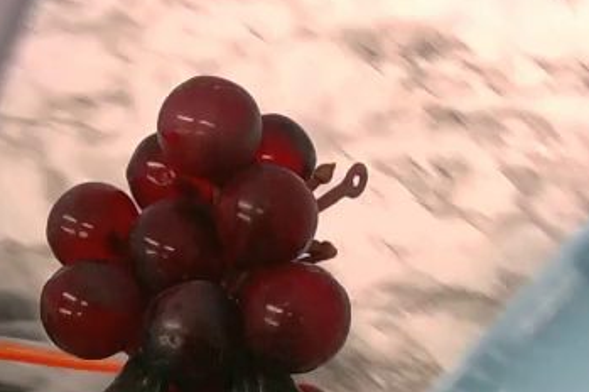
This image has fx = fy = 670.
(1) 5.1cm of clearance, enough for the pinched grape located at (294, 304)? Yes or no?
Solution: yes
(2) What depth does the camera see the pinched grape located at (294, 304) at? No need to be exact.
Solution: 12cm
